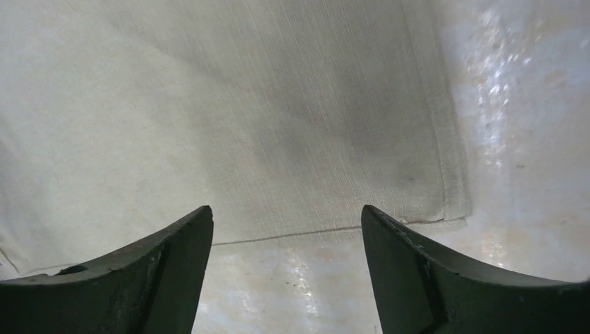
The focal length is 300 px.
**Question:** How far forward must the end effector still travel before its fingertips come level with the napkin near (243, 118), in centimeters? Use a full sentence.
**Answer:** The forward distance from the fingertips along the gripper's pointing direction to the napkin near (243, 118) is 5.4 cm.

